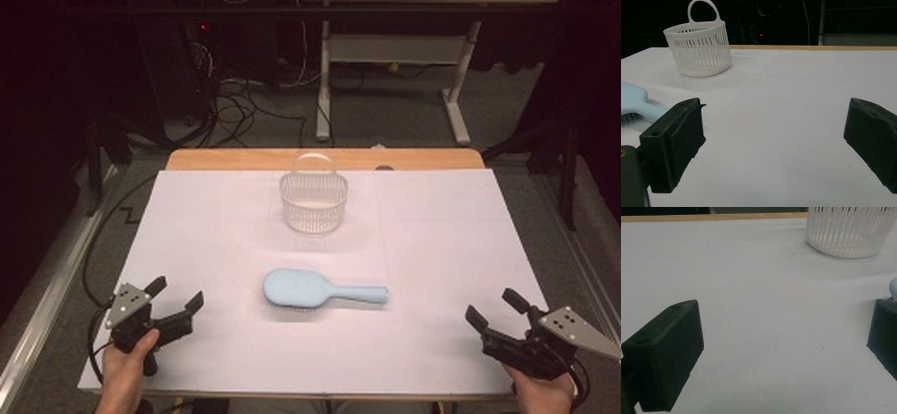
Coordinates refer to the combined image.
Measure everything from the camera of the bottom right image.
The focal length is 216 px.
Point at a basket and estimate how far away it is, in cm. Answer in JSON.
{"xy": [849, 232], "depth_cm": 29.4}
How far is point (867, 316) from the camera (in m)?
0.229
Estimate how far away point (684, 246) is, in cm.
30.1
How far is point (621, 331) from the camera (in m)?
0.179
